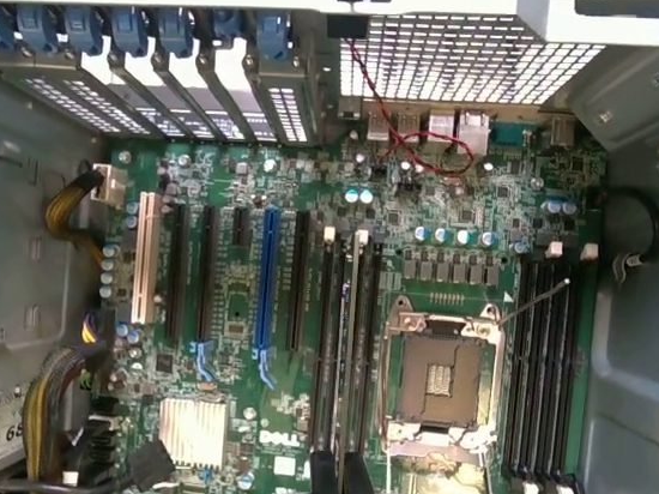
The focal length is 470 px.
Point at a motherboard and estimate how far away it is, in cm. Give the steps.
Pixel: (289, 289)
Edge pixels: (116, 337), (590, 329)
Size in pixels = √((590 − 116)² + (337 − 329)²) = 474 px
Actual size ≈ 30.8 cm
Depth = focal length × actual size ÷ size in pixels = 470 × 30.8 ÷ 474 = 30.5 cm
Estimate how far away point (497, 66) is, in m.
0.218
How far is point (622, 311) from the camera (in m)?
0.271
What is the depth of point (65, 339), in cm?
30.0
